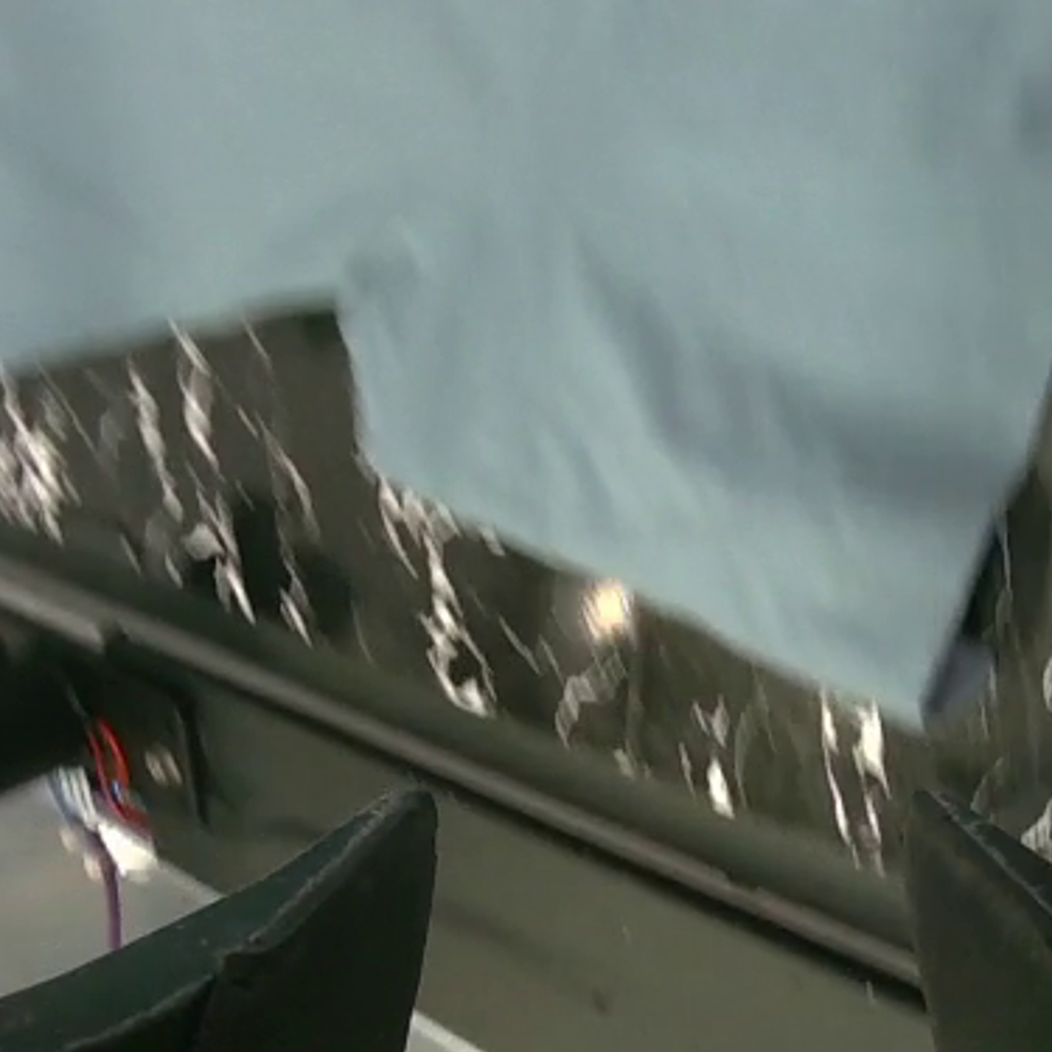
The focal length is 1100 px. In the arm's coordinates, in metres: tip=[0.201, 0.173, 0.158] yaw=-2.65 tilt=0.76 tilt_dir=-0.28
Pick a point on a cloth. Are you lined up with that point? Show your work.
Cloth: pixel (688, 265)
Where the gripper would land, going straight down: (1017, 561)
Error right in the picture ~ -0.090 m
Error up in the picture ~ 0.065 m
Picture right, in the arm's axes = (cos(yaw), sin(yaw)) = (cos(-2.65), sin(-2.65)) = (-0.882, -0.472)
Picture up, in the arm's axes = (-sin(yaw), cos(yaw)) = (0.472, -0.882)
Move = error right * picture right + error up * picture up = -0.090 * (-0.882, -0.472) + 0.065 * (0.472, -0.882) = (0.110, -0.015) m
Target = tip + move = (0.201, 0.173) + (0.110, -0.015) = (0.311, 0.158) m
Distance to move = sqrt(0.110**2 + (-0.015)**2) = 0.111 m
Lined up (within 0.02 m)? 0.111 >= 0.02, so no
